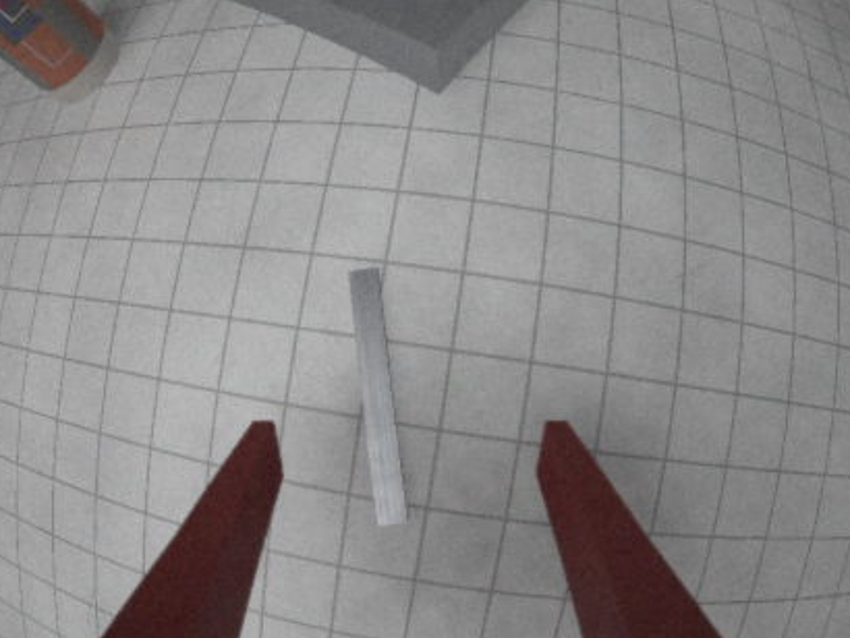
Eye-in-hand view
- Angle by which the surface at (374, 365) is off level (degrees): 0
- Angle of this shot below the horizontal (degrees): 81
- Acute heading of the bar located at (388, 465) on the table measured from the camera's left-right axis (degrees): 83
